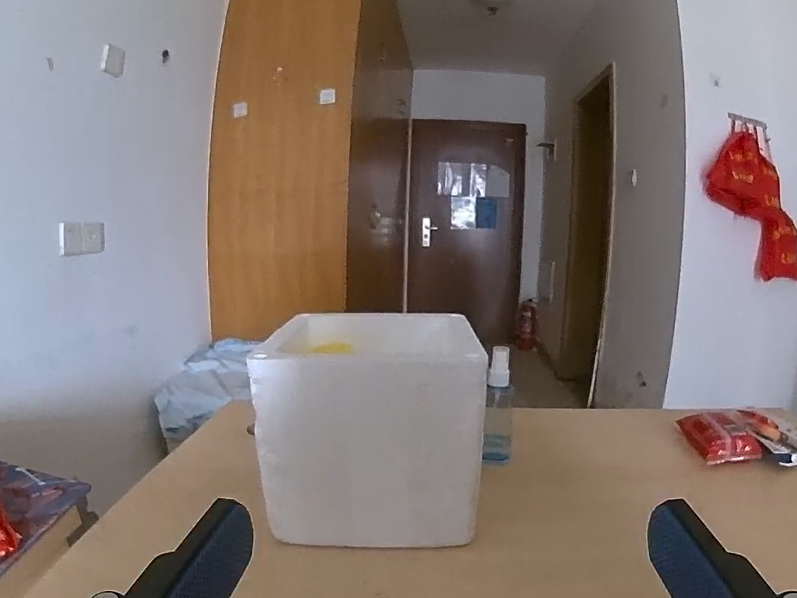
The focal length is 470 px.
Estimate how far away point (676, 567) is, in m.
0.089
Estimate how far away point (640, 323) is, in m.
1.973
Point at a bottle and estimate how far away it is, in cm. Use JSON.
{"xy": [498, 411], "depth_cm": 50.1}
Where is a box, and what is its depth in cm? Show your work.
Location: (370, 438)
Opposite edges: (255, 430), (482, 430)
Apparent size = 482 - 255 = 227 px
True size ~ 16.6 cm
Depth = focal length * true size / apparent size = 470 * 16.6 / 227 = 34.4 cm
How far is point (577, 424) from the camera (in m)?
0.624
